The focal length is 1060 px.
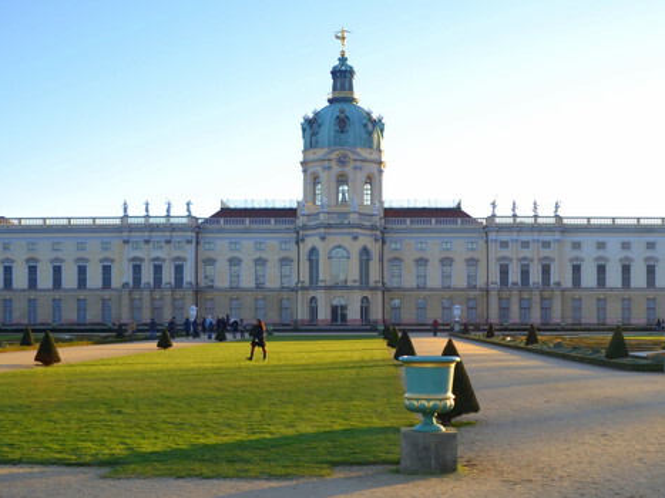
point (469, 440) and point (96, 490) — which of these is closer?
point (96, 490)

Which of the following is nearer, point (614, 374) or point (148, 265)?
point (614, 374)

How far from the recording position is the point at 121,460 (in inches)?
444

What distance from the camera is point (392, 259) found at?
7944cm

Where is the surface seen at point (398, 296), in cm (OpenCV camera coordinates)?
(492, 358, 7923)

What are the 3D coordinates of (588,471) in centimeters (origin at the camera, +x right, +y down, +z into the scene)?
(261, 227, 1067)

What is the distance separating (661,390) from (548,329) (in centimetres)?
4700

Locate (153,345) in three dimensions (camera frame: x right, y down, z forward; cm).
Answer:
(-784, 421, 4689)

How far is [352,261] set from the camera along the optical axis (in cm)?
7591

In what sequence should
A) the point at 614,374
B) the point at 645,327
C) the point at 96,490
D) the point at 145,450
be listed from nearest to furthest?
the point at 96,490 < the point at 145,450 < the point at 614,374 < the point at 645,327

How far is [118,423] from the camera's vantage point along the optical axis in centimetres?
1440

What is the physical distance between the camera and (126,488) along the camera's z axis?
9.84m

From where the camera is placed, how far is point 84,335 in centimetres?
5744

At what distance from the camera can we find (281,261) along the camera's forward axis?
3137 inches

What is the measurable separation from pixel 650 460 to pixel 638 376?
13.4 metres

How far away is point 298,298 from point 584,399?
60044 millimetres

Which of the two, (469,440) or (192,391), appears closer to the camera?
(469,440)

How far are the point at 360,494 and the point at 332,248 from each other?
6670cm

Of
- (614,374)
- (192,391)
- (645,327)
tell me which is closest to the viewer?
(192,391)

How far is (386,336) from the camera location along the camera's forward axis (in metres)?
44.3

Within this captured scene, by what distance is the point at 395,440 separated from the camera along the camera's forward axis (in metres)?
12.7

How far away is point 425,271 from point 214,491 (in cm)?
7006

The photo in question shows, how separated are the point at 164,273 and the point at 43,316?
966 centimetres
